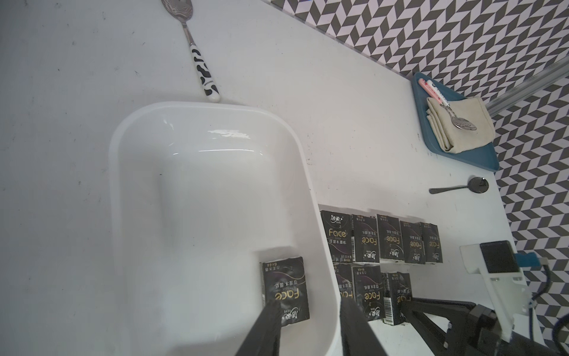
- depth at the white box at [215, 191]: 238 mm.
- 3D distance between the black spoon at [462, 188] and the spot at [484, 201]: 99 mm.
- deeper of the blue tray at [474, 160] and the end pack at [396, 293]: The blue tray.
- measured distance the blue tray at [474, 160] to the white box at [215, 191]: 653 mm.
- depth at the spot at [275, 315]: 77 mm.
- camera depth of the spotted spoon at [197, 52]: 276 mm.
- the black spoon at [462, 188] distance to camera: 488 mm.
